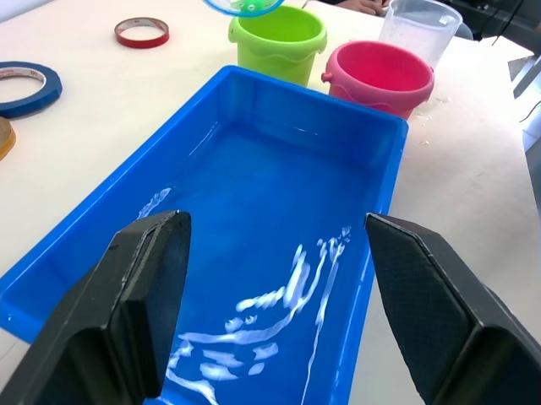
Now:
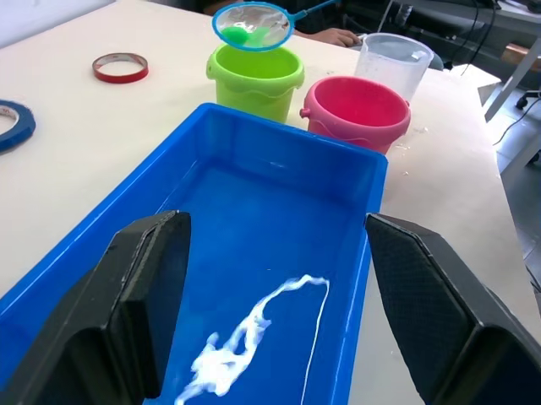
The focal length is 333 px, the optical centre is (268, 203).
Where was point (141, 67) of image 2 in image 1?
[162, 31]
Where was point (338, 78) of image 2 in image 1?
[361, 43]
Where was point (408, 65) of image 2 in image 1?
[435, 30]
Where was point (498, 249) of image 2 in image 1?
[516, 219]
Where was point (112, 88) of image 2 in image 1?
[134, 52]
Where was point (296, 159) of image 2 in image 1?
[316, 124]
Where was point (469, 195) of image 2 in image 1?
[490, 166]
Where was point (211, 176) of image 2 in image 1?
[232, 139]
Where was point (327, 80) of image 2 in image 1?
[350, 45]
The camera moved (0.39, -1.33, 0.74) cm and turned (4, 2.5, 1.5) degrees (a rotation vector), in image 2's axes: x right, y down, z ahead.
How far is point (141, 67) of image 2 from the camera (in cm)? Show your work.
Match in image 1: (162, 31)
Lens distortion: small
Without the rotation = (162, 31) rotated by (-4, -2.5, -1.5) degrees = (145, 60)
Shift in y = 60 - 67 = -7 px, too small to triangulate
Depth ≈ 52.2 cm
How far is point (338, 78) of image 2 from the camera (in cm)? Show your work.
Match in image 1: (361, 43)
Lens distortion: small
Without the rotation = (361, 43) rotated by (-4, -2.5, -1.5) degrees = (339, 70)
Shift in y = 70 - 78 = -8 px, too small to triangulate
Depth ≈ 37.8 cm
